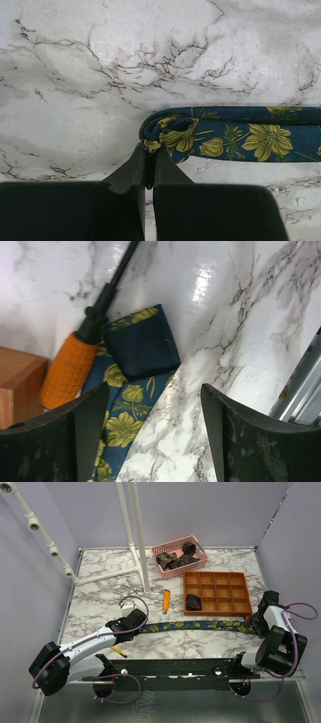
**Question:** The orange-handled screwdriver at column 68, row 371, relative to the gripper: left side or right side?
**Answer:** left

